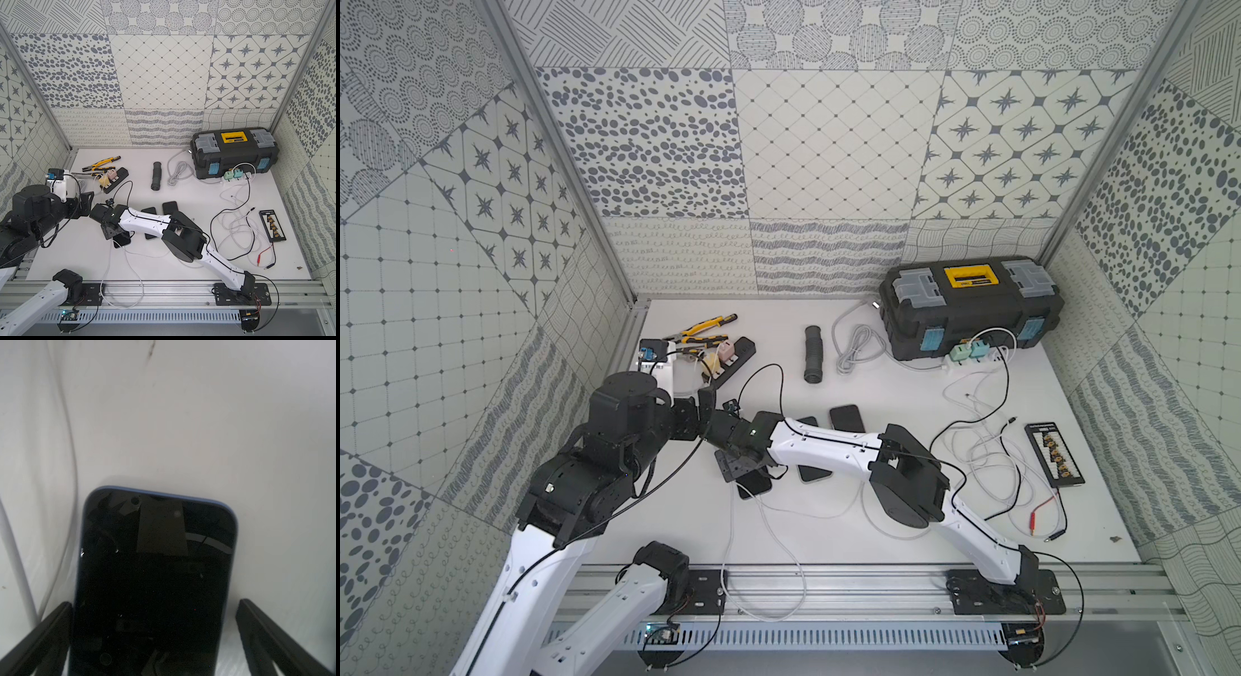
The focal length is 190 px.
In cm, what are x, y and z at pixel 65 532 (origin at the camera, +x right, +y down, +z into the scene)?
(-5.3, 1.2, 9.4)

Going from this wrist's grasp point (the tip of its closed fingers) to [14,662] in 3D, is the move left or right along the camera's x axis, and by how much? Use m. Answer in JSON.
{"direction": "left", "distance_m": 0.042}

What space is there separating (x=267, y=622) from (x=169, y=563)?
45 mm

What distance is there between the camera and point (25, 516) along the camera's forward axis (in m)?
0.092

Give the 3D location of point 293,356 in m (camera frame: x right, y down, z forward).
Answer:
(0.062, -0.070, 0.097)

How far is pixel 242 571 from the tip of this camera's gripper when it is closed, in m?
0.049

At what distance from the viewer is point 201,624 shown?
0.307ft

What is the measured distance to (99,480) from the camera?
9.4 centimetres

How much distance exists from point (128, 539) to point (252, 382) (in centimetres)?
9.5

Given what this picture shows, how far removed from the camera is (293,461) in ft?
0.328

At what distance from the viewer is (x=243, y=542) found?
0.101m

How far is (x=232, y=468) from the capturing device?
0.098m

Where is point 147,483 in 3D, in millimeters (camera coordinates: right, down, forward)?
(-11, -12, 96)

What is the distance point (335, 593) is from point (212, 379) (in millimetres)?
120

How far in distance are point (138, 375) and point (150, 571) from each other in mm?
91

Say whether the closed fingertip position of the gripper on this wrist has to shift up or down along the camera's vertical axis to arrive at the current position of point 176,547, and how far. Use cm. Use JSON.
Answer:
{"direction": "up", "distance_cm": 3.2}

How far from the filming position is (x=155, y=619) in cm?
9.2

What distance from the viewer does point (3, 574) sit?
0.093 metres

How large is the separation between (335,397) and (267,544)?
0.076 meters

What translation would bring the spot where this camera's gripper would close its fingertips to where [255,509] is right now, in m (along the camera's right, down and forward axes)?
(0.051, -0.048, 0.004)

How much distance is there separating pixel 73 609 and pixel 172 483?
77mm

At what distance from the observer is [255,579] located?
0.335 ft
